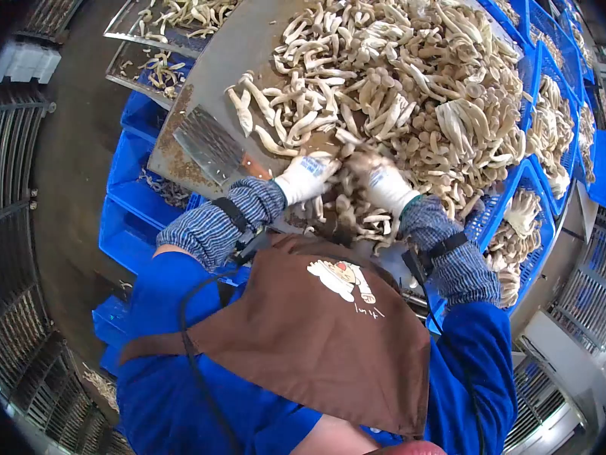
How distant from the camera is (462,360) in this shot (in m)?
0.218

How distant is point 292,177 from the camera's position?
448 mm

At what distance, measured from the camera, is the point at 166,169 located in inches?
19.34

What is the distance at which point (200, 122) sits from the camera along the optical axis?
0.470m

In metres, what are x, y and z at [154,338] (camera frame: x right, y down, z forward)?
(-0.144, 0.106, 0.170)

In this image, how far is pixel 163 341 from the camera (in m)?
0.170

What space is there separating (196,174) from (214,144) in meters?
0.087

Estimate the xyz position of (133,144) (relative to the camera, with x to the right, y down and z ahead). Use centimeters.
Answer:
(-93.0, -45.1, 95.7)

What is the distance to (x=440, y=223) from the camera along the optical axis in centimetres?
35.8

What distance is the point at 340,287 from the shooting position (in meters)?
0.307

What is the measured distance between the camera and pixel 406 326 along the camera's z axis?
0.243 m

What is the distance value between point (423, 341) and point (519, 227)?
57.6cm

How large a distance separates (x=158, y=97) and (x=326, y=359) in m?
0.942

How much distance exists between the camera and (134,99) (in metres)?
0.780

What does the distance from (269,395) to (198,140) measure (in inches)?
20.53

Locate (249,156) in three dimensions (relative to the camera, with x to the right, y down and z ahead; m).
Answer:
(-0.120, -0.158, 0.494)

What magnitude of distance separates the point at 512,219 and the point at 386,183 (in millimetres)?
471

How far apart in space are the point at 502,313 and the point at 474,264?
3.90 inches
